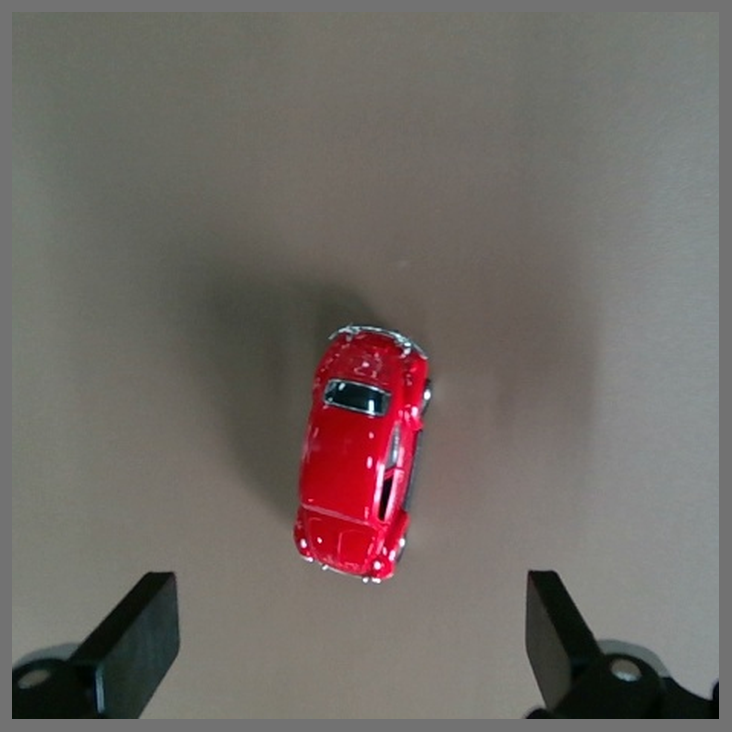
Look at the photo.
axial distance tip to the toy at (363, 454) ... 5 centimeters.
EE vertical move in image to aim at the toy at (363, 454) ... Up.
